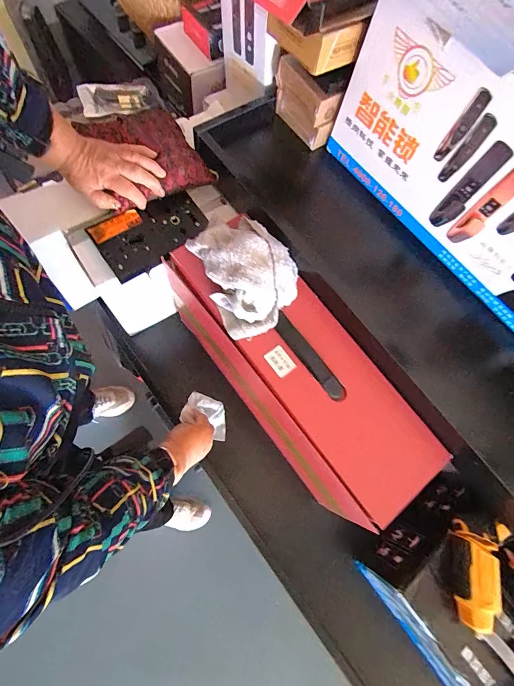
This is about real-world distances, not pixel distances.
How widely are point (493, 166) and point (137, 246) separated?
19.54 inches

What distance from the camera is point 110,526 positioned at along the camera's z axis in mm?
345

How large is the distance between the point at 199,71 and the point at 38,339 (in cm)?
67.2

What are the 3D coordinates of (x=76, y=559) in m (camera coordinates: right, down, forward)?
(-0.158, 0.189, 0.287)

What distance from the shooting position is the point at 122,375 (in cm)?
121.4

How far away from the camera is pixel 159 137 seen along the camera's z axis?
1.754 ft

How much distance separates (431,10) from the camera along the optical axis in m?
0.36

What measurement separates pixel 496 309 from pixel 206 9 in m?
0.78

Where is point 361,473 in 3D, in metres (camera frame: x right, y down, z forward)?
(0.141, 0.175, 0.441)

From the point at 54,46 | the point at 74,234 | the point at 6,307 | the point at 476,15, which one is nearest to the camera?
the point at 6,307

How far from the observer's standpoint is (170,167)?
521 millimetres

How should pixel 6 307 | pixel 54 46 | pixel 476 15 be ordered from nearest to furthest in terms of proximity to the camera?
pixel 6 307
pixel 476 15
pixel 54 46

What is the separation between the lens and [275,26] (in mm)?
459

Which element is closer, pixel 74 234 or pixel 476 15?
pixel 476 15

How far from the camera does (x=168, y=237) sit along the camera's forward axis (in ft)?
1.75

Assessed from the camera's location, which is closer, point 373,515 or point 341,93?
point 373,515

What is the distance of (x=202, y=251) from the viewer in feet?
1.56

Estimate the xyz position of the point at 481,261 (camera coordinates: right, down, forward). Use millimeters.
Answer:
(329, -119, 482)

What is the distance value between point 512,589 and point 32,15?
2042 millimetres

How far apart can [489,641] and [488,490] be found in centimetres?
22.0

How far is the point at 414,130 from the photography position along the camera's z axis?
17.55 inches

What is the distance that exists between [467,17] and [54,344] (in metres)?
0.54
